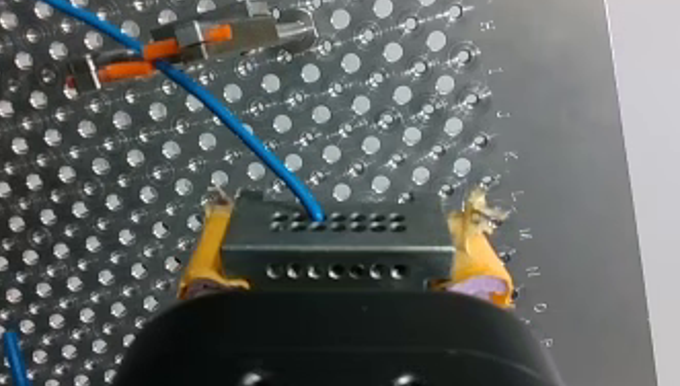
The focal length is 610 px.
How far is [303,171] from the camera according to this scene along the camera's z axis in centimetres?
31.0

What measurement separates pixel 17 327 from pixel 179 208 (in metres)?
0.132

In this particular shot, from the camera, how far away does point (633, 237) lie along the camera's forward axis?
11.81 inches

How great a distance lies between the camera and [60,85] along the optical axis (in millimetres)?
313

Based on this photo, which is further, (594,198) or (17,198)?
(17,198)

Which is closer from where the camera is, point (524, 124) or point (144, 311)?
point (524, 124)

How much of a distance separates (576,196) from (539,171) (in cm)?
2.2

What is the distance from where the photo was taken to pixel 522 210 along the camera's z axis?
30.2cm

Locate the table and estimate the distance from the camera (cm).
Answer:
[475, 62], 28.4 cm

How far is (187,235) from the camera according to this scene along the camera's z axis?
12.96 inches

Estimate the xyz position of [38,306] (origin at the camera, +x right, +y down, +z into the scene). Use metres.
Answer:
(-0.177, 0.067, 0.360)

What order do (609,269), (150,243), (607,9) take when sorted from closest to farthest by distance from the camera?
1. (607,9)
2. (609,269)
3. (150,243)

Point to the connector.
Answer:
[331,239]

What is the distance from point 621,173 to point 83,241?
0.919ft

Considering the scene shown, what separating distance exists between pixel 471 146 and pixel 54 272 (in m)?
0.242

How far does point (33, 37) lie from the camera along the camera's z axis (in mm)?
309

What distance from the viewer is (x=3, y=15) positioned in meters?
0.306

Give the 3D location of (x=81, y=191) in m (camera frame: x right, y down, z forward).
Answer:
(-0.139, -0.001, 0.330)

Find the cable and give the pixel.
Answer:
(210, 107)

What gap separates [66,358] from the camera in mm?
364
